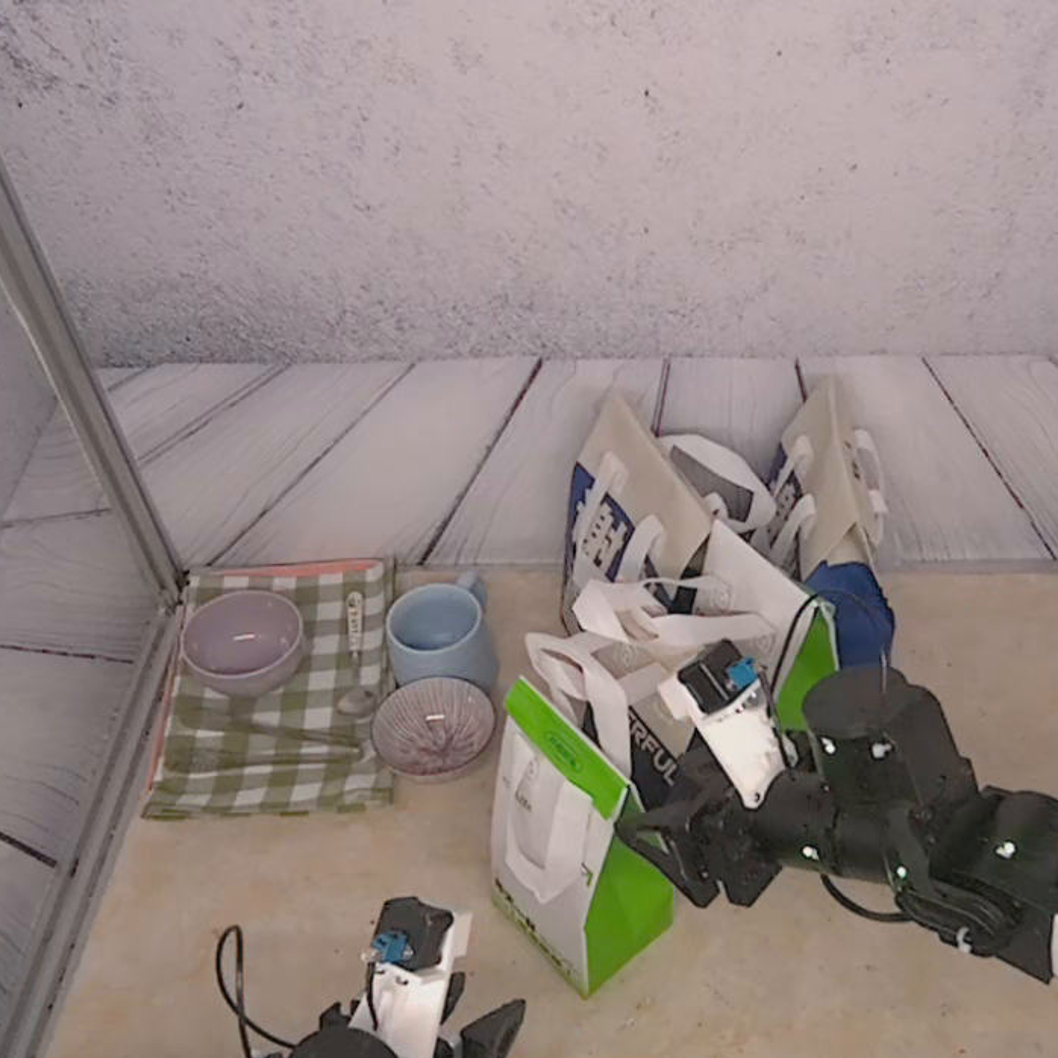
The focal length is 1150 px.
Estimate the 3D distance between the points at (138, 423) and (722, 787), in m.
0.776
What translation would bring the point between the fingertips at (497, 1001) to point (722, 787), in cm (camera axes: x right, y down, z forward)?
13.6, -13.8, -4.8
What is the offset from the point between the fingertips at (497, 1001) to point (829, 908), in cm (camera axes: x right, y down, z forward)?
20.3, -6.1, -1.7
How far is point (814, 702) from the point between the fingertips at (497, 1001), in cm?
28.4
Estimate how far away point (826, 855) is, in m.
0.639
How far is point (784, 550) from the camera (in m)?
0.998
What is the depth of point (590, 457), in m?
1.036
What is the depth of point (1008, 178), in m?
0.955
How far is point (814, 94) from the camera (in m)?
0.903
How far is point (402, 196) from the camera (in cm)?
95.9
